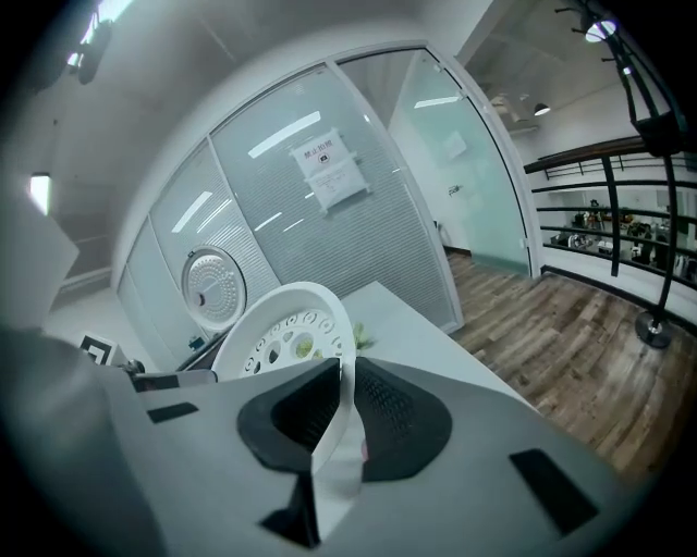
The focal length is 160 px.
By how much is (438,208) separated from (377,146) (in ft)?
5.93

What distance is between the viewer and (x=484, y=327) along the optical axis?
1025 millimetres

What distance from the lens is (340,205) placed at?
3.261ft

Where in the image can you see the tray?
[280, 326]

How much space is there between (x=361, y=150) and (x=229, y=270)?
1.01m

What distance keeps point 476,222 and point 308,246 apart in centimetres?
183.9

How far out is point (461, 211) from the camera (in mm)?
1713

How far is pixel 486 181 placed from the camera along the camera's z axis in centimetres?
108.5

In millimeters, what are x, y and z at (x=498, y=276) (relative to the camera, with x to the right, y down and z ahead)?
(1600, -11, 1367)

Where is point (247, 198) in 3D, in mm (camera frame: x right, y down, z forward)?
(-691, -560, 994)

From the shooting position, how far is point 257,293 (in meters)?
1.17

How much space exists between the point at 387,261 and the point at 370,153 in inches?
28.08

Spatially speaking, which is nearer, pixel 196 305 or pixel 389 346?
pixel 389 346

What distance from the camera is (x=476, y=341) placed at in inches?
38.50

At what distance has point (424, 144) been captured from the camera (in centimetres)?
158.6

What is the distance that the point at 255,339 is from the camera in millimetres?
190

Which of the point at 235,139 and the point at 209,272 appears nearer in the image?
the point at 209,272
